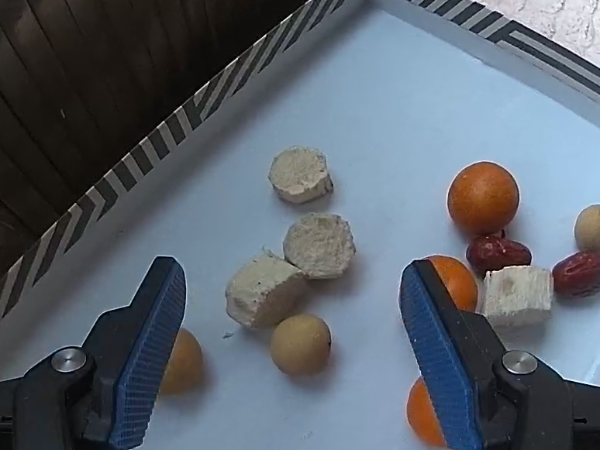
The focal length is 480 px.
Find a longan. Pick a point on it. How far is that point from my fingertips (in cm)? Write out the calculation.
Where the fingertips would meet: pixel (289, 281), depth ≈ 13.1 cm
Longan: pixel (301, 345), depth ≈ 16.8 cm
Forward = object depth − fingertip depth = 16.8 − 13.1 = 3.7 cm
Right of the fingertips ≈ 0.5 cm
Down from the fingertips ≈ 3.5 cm
Total distance = √(forward² + right² + down²) = √(3.7² + 0.5² + 3.5²) = 5.1 cm
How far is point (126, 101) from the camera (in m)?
0.34
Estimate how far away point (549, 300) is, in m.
0.16
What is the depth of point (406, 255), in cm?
20.5
